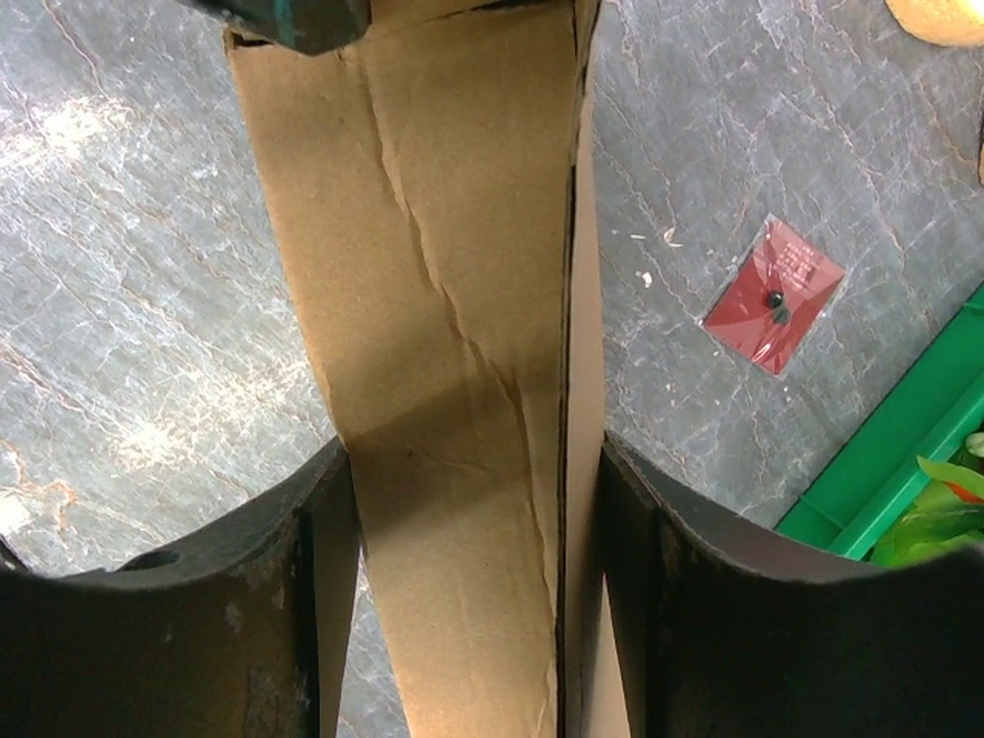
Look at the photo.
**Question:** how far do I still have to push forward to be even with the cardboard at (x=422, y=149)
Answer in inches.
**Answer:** 1

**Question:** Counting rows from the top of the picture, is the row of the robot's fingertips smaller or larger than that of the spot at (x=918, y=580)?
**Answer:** smaller

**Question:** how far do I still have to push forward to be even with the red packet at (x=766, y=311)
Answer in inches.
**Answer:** 6

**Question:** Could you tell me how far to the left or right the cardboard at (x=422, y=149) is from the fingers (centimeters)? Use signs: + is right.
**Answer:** -1

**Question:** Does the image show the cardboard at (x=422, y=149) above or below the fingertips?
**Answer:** above

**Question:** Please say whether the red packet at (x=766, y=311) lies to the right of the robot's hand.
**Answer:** yes

